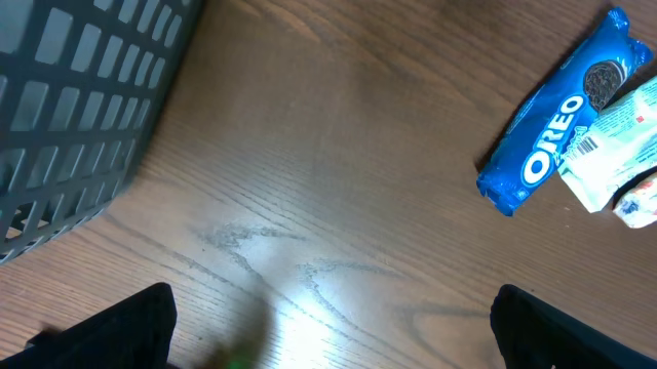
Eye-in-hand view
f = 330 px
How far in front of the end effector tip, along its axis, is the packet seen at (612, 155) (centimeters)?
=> Estimated 21.0 cm.
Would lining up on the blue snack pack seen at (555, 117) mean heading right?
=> Yep
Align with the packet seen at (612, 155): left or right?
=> I'm going with right.
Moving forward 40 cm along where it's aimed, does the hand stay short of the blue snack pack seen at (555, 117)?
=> Nope
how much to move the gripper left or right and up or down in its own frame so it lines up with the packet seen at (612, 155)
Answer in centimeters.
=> Shift 25.5 cm to the right and 3.5 cm down.
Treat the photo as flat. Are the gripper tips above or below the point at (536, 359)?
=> The gripper tips appear above the point at (536, 359) in the photo.
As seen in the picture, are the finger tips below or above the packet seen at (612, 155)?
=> The finger tips appear below the packet seen at (612, 155) in the picture.
